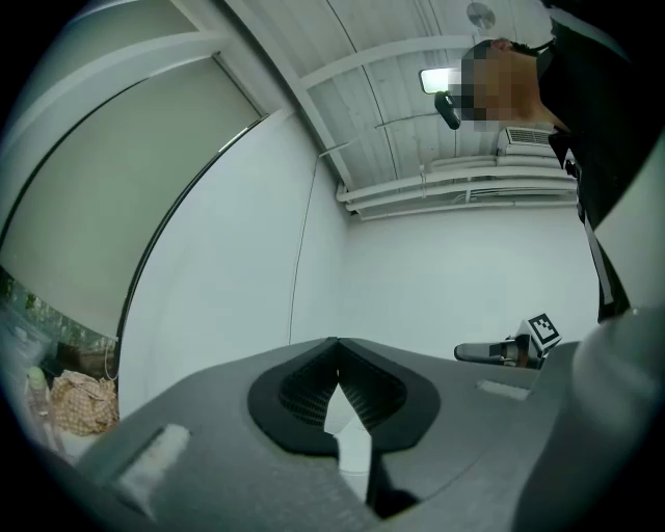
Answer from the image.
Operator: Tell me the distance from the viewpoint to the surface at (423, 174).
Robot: ~47.9 inches
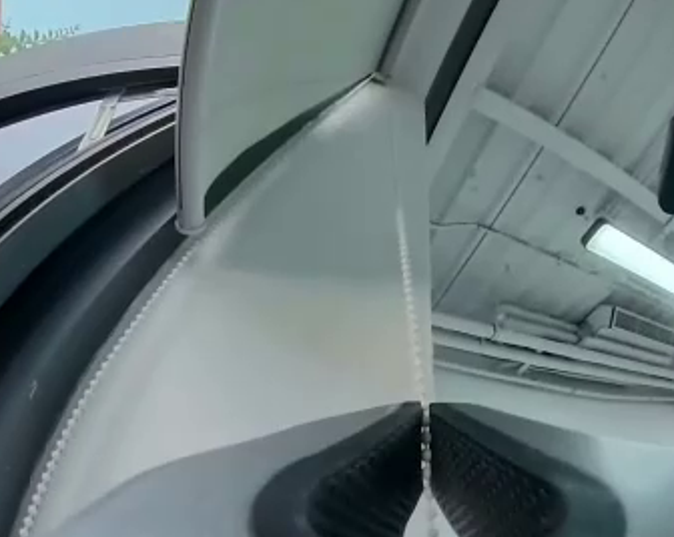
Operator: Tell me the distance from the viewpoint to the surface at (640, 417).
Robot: ~68.7 inches
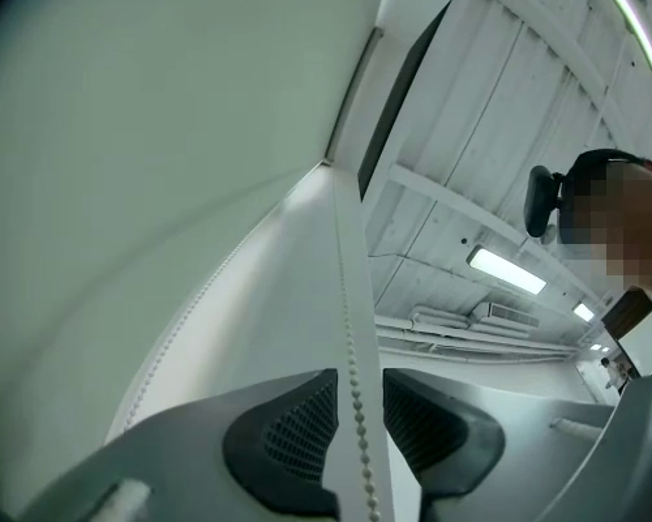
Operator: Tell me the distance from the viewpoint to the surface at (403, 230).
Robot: ~59.3 inches
